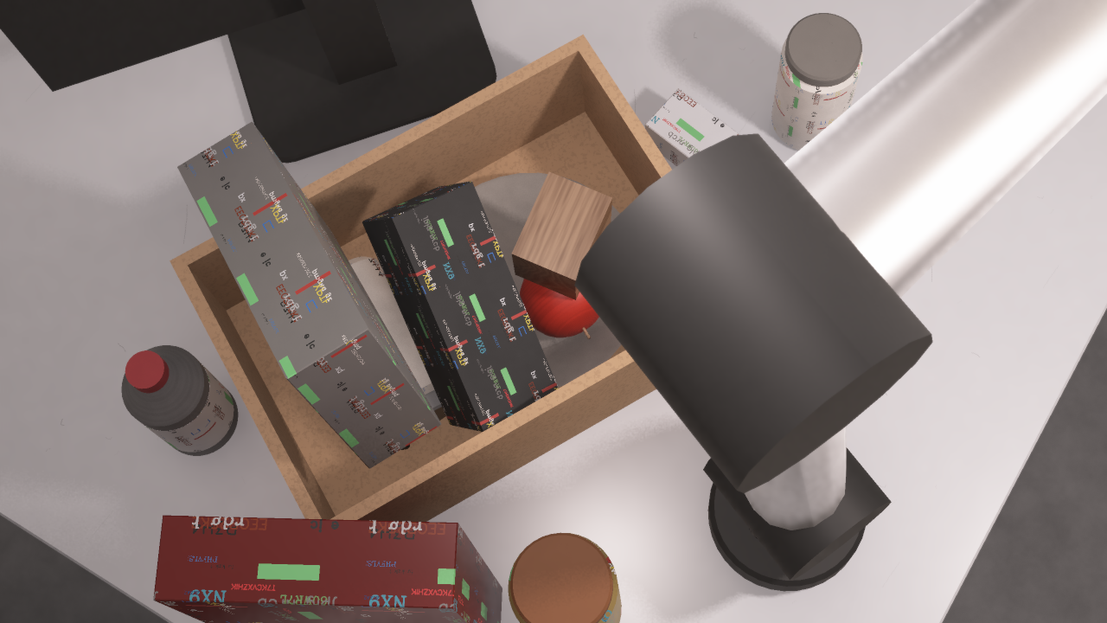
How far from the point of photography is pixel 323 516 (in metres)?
1.21

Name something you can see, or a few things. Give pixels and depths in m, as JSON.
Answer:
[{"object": "jar", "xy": [564, 582], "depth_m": 1.138}]

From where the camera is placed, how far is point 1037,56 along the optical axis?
0.68 metres

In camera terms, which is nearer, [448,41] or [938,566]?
[938,566]

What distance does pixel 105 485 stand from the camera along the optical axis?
4.365ft

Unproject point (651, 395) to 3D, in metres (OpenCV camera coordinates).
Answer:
(0.082, 0.070, 1.324)

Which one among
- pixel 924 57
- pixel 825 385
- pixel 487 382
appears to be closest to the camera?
pixel 825 385

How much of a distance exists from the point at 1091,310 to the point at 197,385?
28.84 inches

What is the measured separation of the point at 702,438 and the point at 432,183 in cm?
80.0

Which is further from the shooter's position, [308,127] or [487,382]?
[308,127]

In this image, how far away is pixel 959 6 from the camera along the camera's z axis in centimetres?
141.5

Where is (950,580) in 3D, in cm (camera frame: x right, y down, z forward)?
(31.5, 21.4, 126.2)

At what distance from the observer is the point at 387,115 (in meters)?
1.41

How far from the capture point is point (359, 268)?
1.29 metres

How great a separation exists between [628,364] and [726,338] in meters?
0.64

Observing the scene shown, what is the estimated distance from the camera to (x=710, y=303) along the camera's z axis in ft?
1.89

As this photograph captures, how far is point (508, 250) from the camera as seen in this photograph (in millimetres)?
1364

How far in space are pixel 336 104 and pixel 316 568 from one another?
0.54 m
